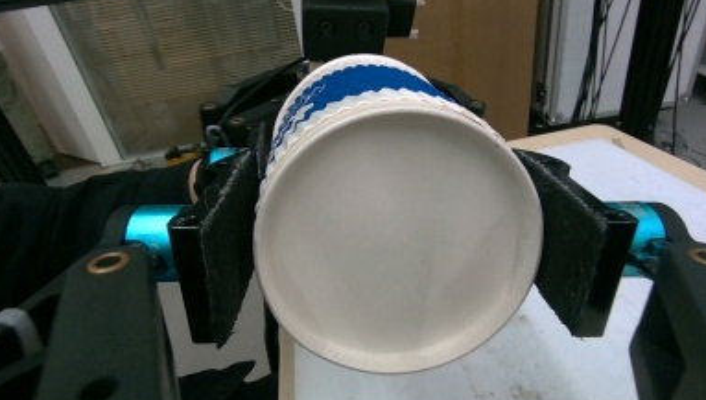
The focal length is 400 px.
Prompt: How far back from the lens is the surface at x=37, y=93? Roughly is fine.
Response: I'd estimate 247 cm.

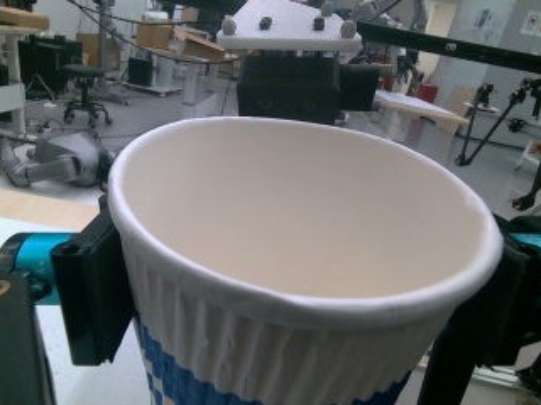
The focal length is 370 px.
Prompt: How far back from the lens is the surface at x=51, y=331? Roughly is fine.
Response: I'd estimate 33 cm.

